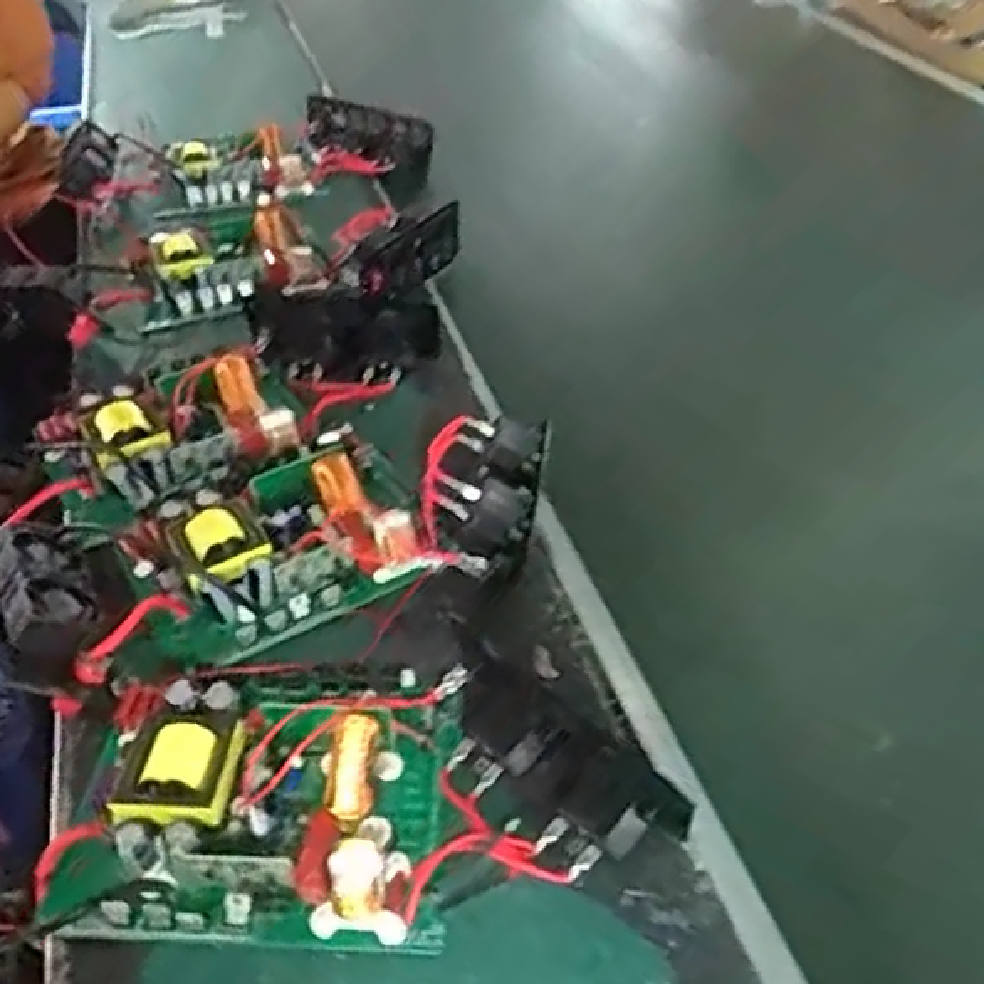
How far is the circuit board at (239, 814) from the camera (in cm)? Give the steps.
Endpoints: (40, 921), (440, 921)
Physical size ≈ 17.7 cm
Apparent size = 440 - 40 = 400 px
Focal length ≈ 940 px
Depth = focal length × physical size / apparent size = 940 × 17.7 / 400 = 41.6 cm
